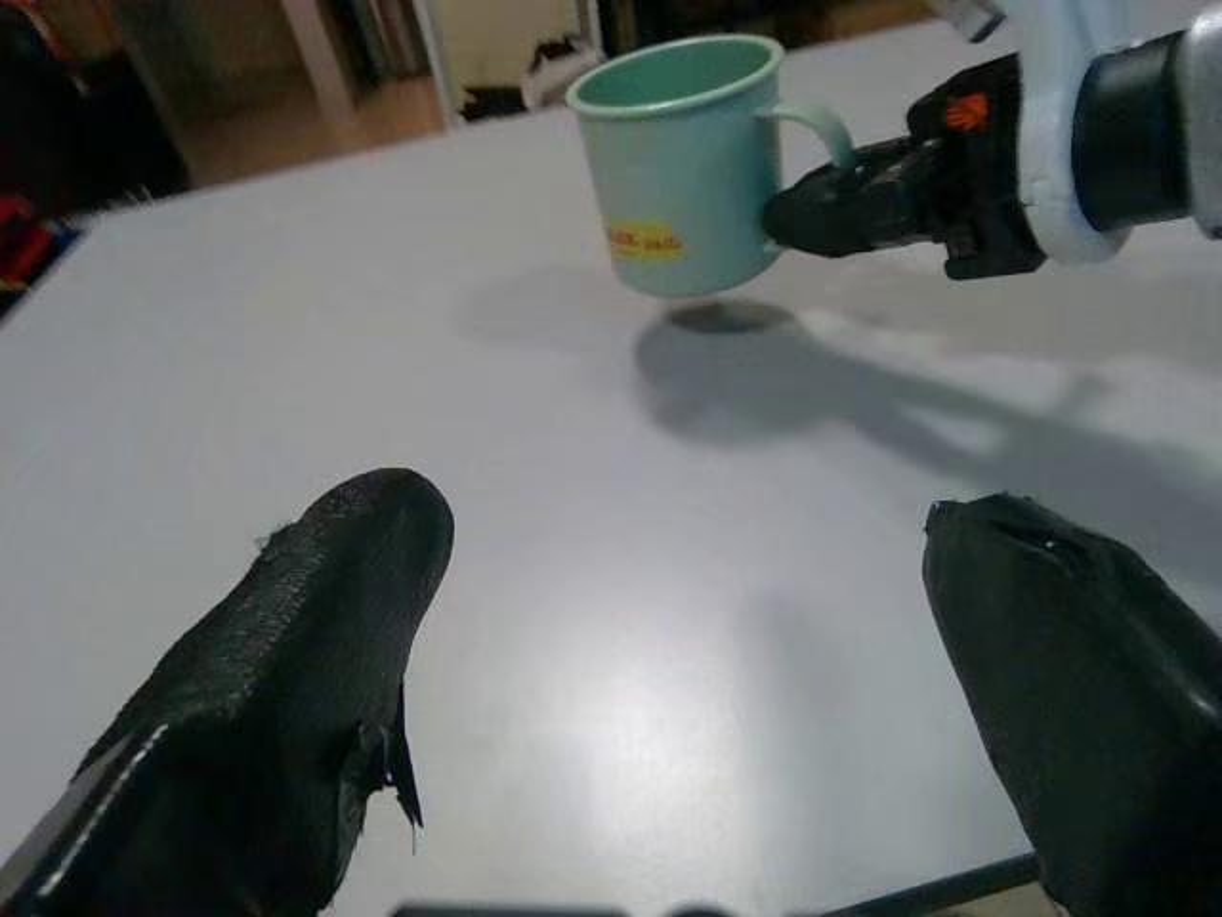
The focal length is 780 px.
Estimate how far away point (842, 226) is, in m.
0.26
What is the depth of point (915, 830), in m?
0.18
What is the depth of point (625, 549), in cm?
25.9
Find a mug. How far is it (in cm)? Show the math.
Position in the image: (678, 161)
Endpoints: (597, 194), (841, 126)
Span in pixels = √((841 - 597)² + (194 - 126)²) = 253 px
Real span ≈ 9.8 cm
Depth = focal length · real span / span in pixels = 780 · 9.8 / 253 = 30.2 cm
